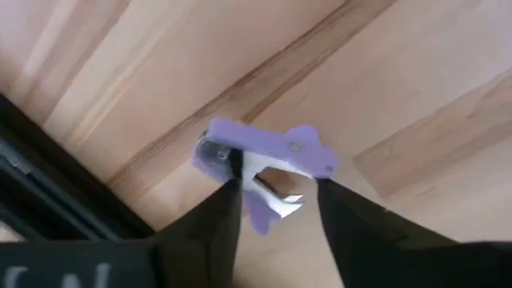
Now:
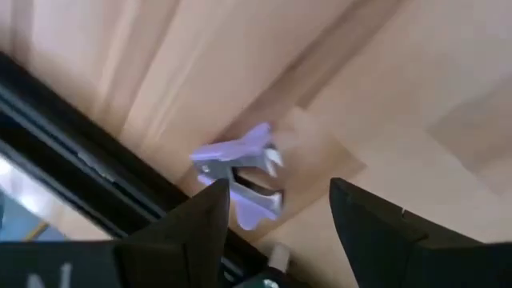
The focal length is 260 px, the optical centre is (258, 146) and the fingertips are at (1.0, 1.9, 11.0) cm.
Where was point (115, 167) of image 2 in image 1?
[32, 157]
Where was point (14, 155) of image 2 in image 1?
out of view
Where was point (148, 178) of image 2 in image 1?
[71, 172]
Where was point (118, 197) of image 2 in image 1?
[30, 190]
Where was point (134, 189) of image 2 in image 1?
[51, 182]
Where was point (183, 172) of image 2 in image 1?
[115, 171]
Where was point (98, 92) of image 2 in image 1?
[23, 71]
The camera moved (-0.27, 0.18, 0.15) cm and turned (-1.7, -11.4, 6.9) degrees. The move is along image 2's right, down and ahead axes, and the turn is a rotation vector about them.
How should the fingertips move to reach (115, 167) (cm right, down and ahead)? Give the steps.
Same point in image 1: (32, 157)
Lens distortion: small
Without the rotation = (32, 157) rotated by (1.7, 11.4, -6.9) degrees = (113, 169)
Disparity in x = 113 - 115 = -2 px, too small to triangulate
Depth by eye ≈ 16.2 cm
Right of the camera = (x - centre x) × depth / focal length = (115 - 258) × 16.2 / 260 = -8.9 cm
Down from the camera = (y - centre y) × depth / focal length = (167 - 146) × 16.2 / 260 = 1.3 cm
Offset = (right, down, depth) - fingertips = (-8.9, 1.3, 16.2) - (1.0, 1.9, 11.0) = (-9.9, -0.6, 5.2) cm
Is that point where the fingertips would close? no
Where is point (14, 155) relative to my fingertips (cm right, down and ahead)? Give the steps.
Same point in image 1: out of view, so can't triangulate
Depth by eye ≈ 18.4 cm
Right of the camera ≈ -17.5 cm
Down from the camera ≈ 0.6 cm
Offset = (right, down, depth) - fingertips = (-17.5, 0.6, 18.4) - (1.0, 1.9, 11.0) = (-18.5, -1.3, 7.4) cm
Is that point where the fingertips would close? no
